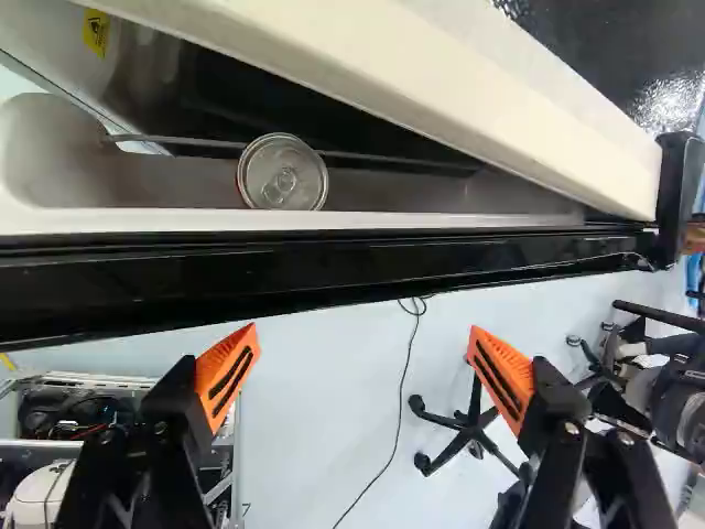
Tell me the distance from the viewpoint to pixel (490, 151). Report lengths in inches. Number only.
5.5
In this picture, how far from the camera is pixel (223, 390) (inches)? Number only.
5.3
what is distance of pixel (338, 58) to the camera
Report lengths in inches. Number only.
4.0
Does pixel (486, 55) sit beyond the 3 in mark from the camera? Reply YES or NO.
YES
